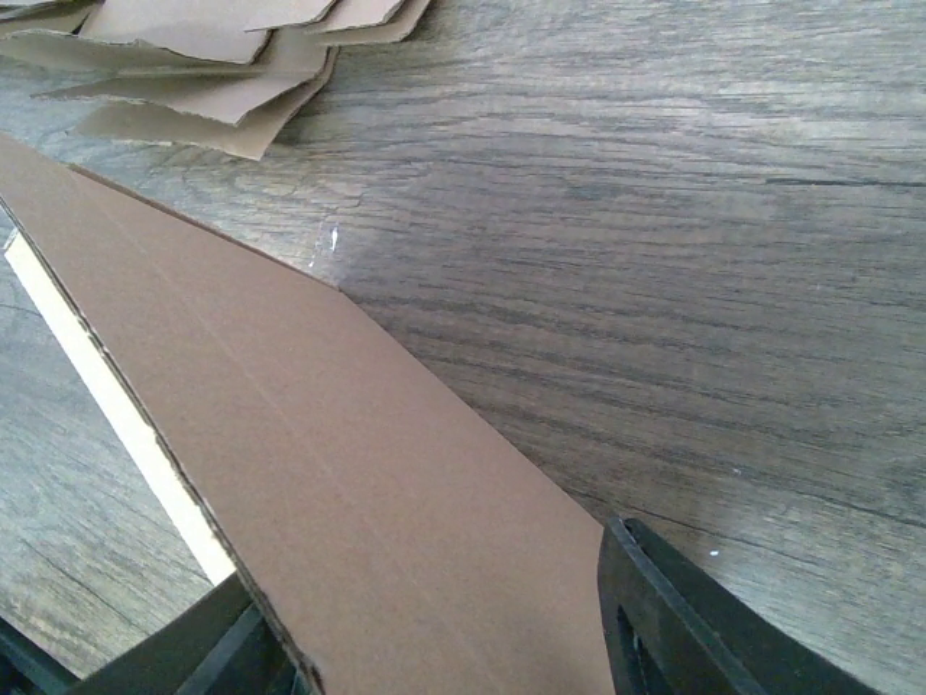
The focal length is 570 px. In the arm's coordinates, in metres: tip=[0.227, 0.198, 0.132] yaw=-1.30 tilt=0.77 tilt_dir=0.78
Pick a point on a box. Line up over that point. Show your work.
Box: pixel (320, 464)
Spot straight below the gripper: (614, 508)
Gap right in the picture ≈ -0.024 m
Gap up in the picture ≈ 0.014 m
Picture right, in the arm's axes = (cos(yaw), sin(yaw)) = (cos(-1.30), sin(-1.30)) = (0.267, -0.964)
Picture up, in the arm's axes = (-sin(yaw), cos(yaw)) = (0.964, 0.267)
Move = gap right × picture right + gap up × picture up = -0.024 × (0.267, -0.964) + 0.014 × (0.964, 0.267) = (0.007, 0.027) m
Goal = tip + move = (0.227, 0.198) + (0.007, 0.027) = (0.234, 0.225) m
Length of the move = √(0.007² + 0.027²) = 0.028 m
Lined up already (within 0.02 m)? 0.028 ≥ 0.02, so no
